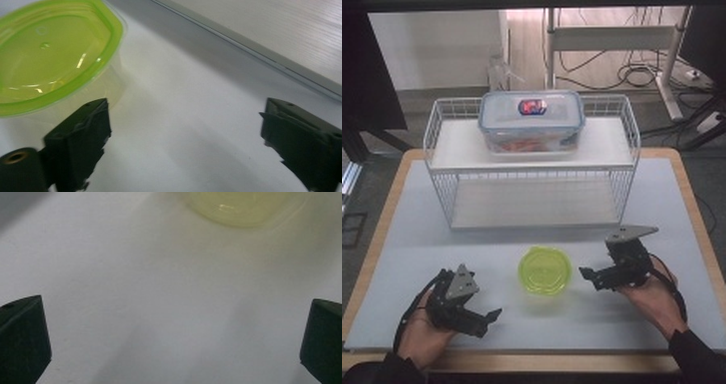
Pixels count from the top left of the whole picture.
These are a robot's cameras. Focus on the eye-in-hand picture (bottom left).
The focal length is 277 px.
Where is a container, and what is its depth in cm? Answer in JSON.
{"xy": [242, 192], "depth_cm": 17.3}
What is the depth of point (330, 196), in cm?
16.8
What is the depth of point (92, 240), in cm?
16.4
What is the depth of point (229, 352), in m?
0.13
